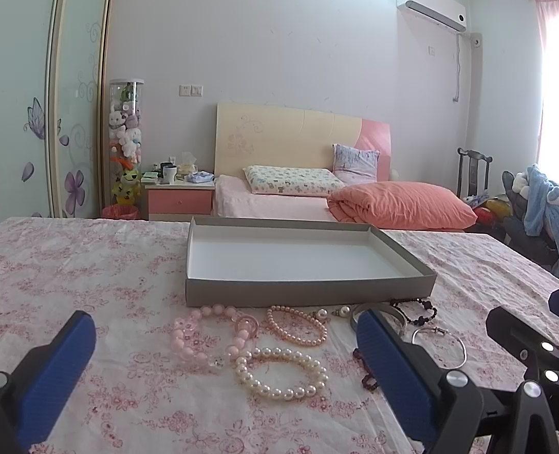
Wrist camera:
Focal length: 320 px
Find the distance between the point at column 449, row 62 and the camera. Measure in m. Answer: 2.631 meters
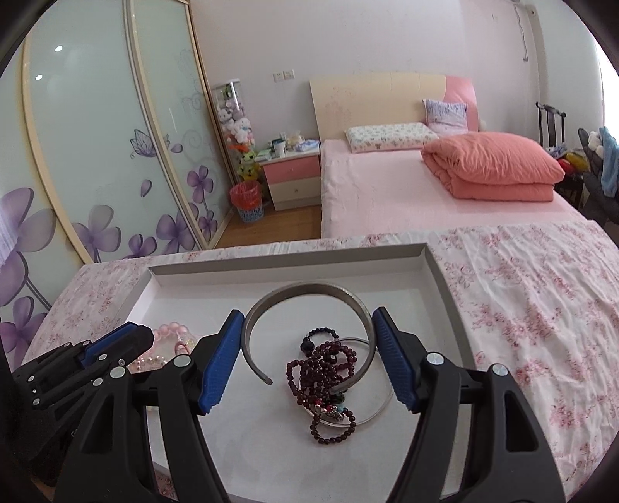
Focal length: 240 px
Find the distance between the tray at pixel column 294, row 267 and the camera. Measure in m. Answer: 0.238 meters
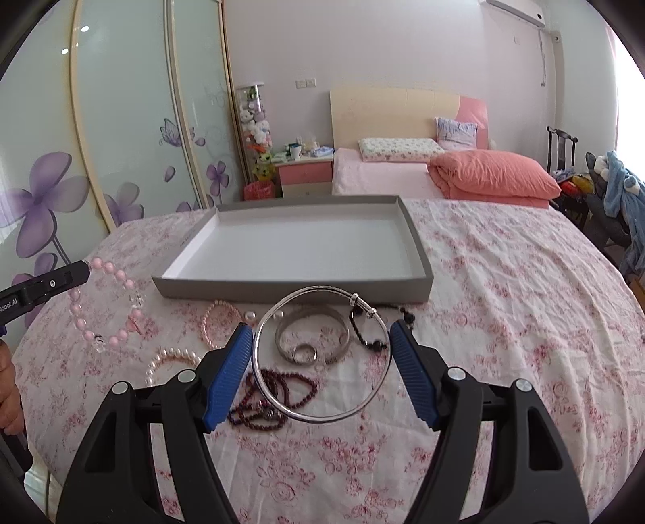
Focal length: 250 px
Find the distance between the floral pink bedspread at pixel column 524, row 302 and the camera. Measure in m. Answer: 0.215 meters
